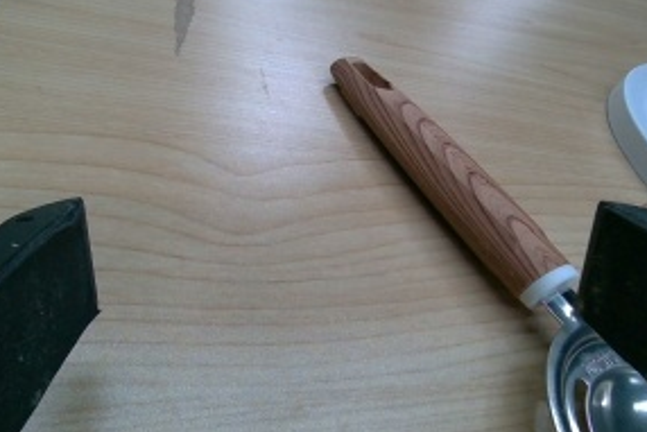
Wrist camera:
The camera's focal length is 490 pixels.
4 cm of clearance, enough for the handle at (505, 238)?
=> Yes
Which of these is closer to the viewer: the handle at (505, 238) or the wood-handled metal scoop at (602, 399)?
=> Closer: the wood-handled metal scoop
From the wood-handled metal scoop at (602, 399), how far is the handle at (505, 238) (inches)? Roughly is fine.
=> 2 in
